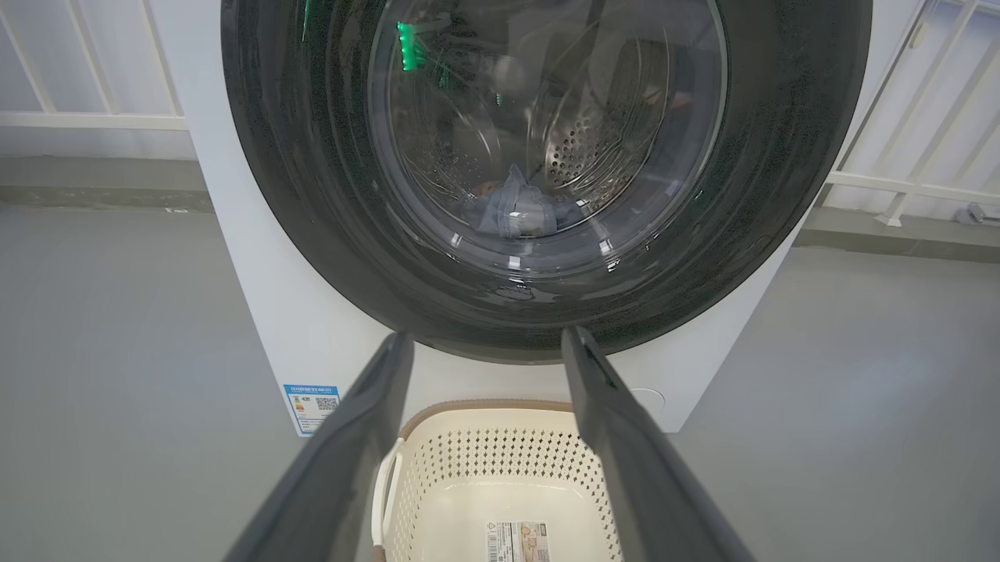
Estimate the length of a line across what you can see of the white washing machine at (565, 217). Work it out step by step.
True size ~ 51.6 cm
Opposite edges: (218, 217), (801, 217)
Size in pixels = 801 - 218 = 583 px
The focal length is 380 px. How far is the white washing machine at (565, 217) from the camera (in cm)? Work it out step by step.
Depth = focal length * true size / size in pixels = 380 * 51.6 / 583 = 33.6 cm
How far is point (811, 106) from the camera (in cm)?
27.5
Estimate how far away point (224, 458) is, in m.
0.508
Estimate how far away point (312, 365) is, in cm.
45.2
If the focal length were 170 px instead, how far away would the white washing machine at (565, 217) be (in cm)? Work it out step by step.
Depth = focal length * true size / size in pixels = 170 * 51.6 / 583 = 15.0 cm
